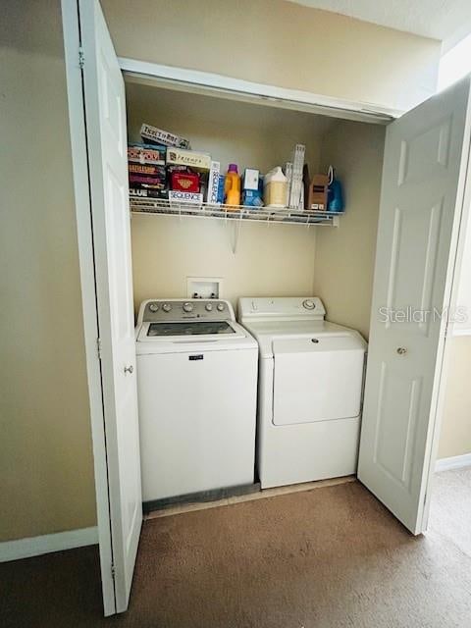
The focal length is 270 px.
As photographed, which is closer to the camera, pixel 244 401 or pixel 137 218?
pixel 244 401

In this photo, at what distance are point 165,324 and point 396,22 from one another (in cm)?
203

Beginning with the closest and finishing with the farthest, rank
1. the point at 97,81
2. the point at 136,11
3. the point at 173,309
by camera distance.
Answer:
the point at 97,81 < the point at 136,11 < the point at 173,309

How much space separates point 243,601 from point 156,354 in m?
1.12

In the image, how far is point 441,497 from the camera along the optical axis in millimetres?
1716

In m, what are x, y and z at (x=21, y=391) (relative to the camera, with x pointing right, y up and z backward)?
(-0.97, -0.35, -1.24)

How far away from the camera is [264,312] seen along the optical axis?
2.12m

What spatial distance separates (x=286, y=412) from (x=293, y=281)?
3.85ft

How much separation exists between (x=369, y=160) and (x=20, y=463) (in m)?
2.58

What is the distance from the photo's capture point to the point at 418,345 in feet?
4.50

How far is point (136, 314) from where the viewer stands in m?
2.06

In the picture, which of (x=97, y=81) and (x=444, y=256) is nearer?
(x=97, y=81)

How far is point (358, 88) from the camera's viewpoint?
53.1 inches

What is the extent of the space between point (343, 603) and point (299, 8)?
259cm

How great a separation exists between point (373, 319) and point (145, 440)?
4.89 feet

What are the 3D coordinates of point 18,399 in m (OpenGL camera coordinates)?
(-0.98, -0.39, -1.24)

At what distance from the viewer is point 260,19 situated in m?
1.20

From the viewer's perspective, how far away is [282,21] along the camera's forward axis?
1.22 metres

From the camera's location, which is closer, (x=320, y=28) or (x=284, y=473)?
(x=320, y=28)

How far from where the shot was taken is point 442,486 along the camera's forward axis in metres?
1.81

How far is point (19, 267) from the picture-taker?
1.17m

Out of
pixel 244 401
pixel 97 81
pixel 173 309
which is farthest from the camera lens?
pixel 173 309

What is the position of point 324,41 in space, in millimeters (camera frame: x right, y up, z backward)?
(413, 1268, -1277)
